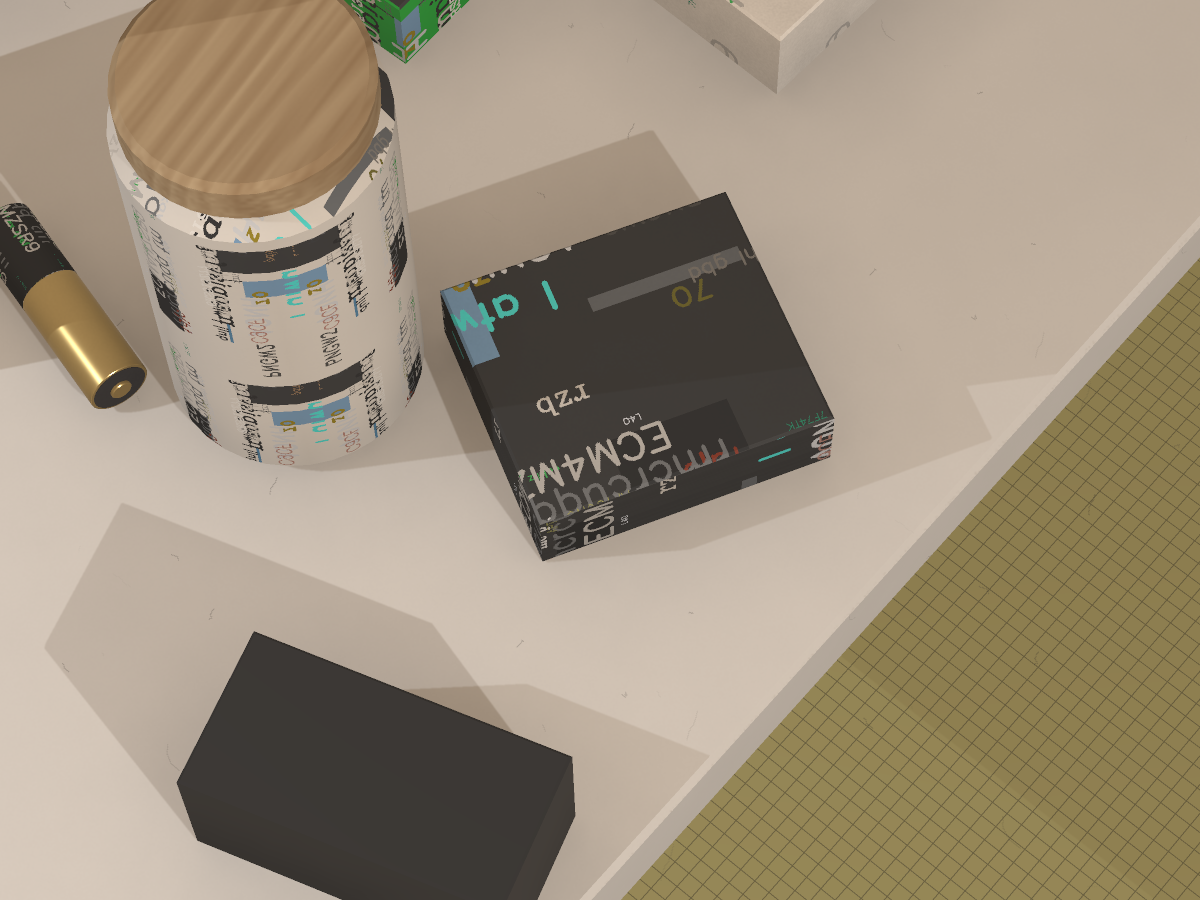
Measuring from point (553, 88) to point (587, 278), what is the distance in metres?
0.084

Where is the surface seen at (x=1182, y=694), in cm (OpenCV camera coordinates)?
(28.7, 12.0, 161.1)

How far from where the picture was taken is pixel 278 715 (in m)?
0.835

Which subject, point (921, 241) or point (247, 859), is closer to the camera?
point (247, 859)

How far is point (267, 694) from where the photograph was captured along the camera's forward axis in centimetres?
83.8

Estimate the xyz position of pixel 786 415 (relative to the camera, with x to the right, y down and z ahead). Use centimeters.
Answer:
(5.1, -0.9, 89.4)

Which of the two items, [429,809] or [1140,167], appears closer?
[429,809]

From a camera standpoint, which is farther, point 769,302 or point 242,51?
point 769,302

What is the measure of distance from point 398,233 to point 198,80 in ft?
0.248

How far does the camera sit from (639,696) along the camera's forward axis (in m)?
0.885

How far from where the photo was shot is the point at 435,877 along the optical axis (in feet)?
2.676

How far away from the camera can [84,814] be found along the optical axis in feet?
2.861

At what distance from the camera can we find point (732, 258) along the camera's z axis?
91.6 cm

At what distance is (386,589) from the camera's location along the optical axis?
90.0 cm

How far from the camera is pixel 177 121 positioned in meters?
0.792

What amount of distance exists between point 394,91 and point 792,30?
0.120 m

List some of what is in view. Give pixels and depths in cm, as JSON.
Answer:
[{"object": "box", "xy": [372, 786], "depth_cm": 82.7}, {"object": "battery", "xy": [66, 311], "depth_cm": 91.9}]

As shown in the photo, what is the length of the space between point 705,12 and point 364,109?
0.198 metres
